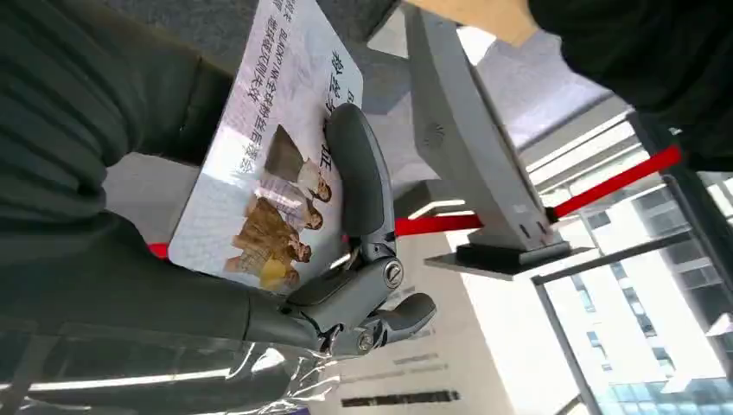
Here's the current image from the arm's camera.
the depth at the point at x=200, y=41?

4.3 ft.

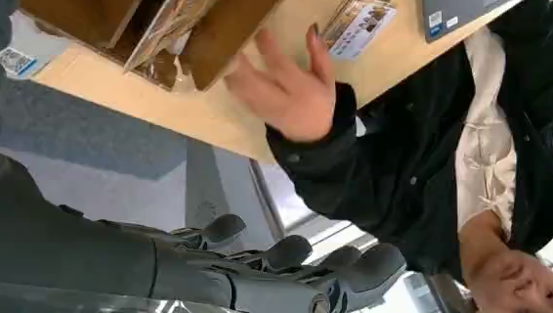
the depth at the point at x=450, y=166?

2.7 ft.

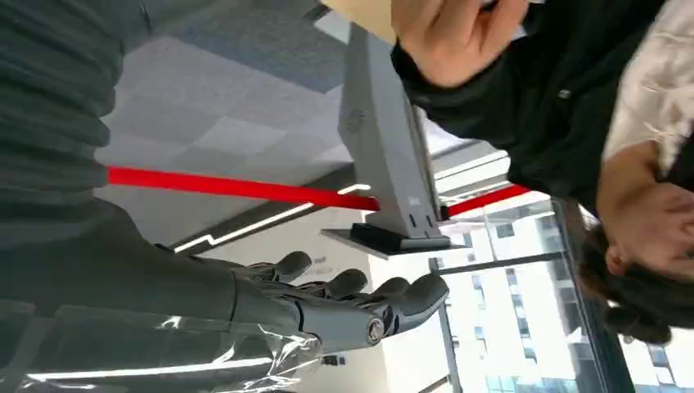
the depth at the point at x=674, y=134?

2.0 ft.

